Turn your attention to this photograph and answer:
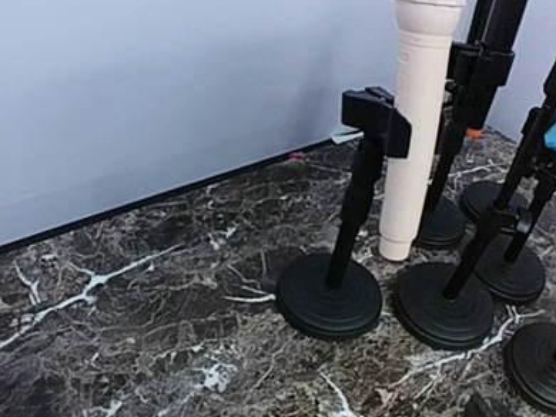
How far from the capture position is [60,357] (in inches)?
15.57

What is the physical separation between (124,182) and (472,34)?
0.728 m

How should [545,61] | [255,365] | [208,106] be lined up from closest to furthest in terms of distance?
[255,365], [208,106], [545,61]

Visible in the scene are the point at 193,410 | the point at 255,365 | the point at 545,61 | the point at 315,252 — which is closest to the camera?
the point at 193,410

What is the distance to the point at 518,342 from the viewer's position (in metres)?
0.450

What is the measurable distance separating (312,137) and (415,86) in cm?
44.8

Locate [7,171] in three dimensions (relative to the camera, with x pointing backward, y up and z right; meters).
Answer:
(-0.468, 0.037, -0.288)

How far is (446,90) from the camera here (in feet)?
1.680

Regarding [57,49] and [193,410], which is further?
[57,49]

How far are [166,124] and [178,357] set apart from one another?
0.926 ft

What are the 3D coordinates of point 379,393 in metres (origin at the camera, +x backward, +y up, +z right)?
(-0.413, -0.166, 0.092)

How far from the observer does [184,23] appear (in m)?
0.506

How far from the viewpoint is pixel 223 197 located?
0.608 m

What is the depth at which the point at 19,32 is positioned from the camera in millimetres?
395

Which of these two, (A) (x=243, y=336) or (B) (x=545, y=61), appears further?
(B) (x=545, y=61)

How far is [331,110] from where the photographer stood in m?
0.745

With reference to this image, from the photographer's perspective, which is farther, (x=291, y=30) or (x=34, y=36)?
(x=291, y=30)

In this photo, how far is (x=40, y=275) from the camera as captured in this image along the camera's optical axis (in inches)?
18.31

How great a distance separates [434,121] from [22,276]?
1.376 ft

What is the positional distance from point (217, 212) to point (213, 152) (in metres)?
0.101

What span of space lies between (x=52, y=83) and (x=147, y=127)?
13.4 cm

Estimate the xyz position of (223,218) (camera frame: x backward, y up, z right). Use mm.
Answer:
(-577, -12, -65)

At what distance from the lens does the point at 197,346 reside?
1.417 ft
